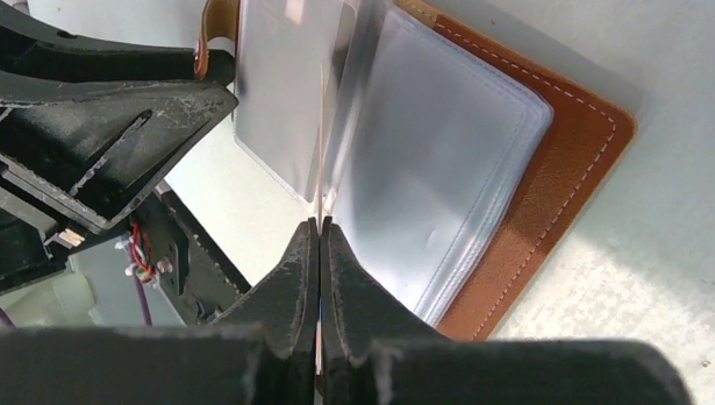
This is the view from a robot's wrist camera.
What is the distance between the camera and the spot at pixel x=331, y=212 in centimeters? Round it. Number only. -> 20
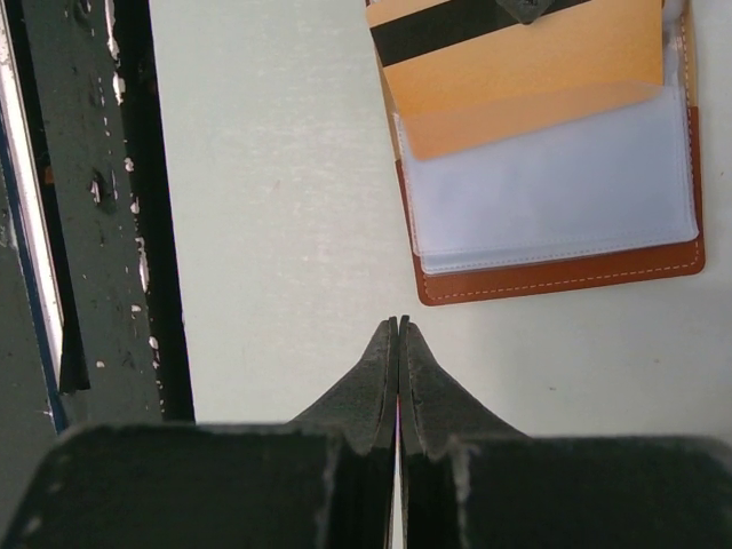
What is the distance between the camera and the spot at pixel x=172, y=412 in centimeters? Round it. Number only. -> 25
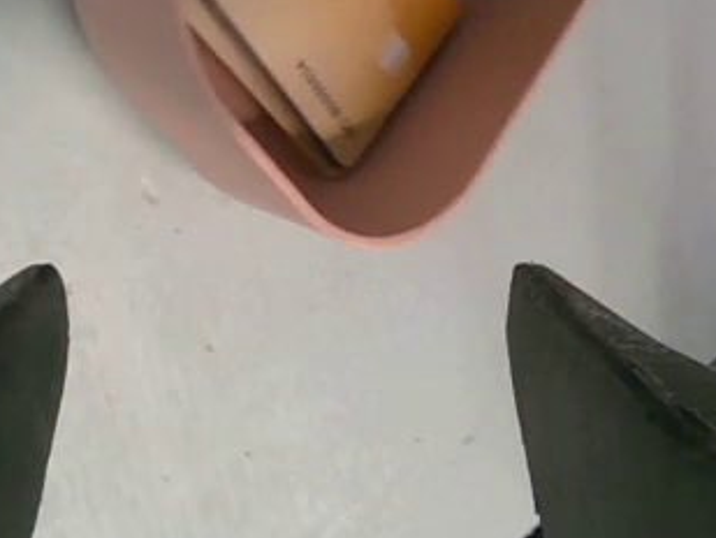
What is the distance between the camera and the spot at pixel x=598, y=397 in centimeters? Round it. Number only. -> 11
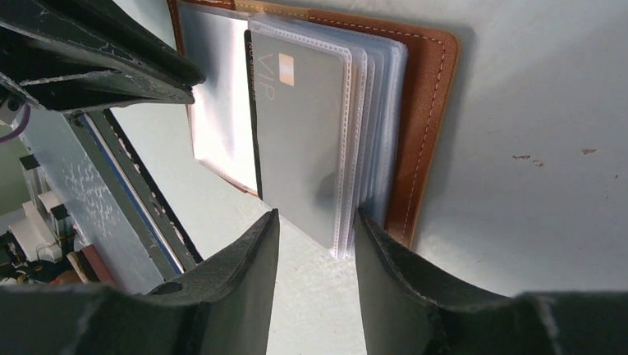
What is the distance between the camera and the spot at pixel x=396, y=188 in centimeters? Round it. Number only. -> 14
